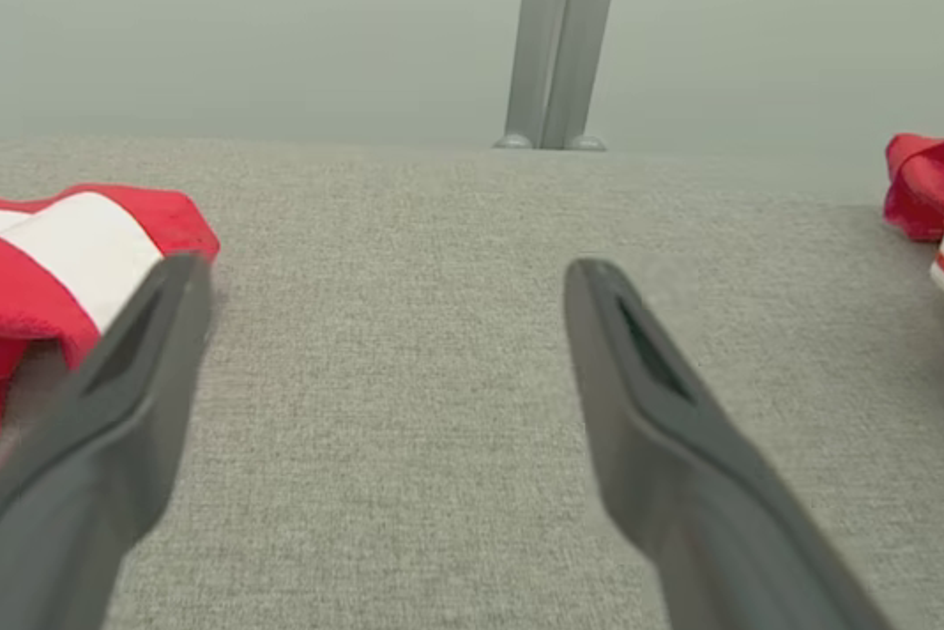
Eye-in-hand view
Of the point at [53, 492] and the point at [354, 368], the point at [354, 368] is lower.
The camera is 21 centimetres above the tabletop.
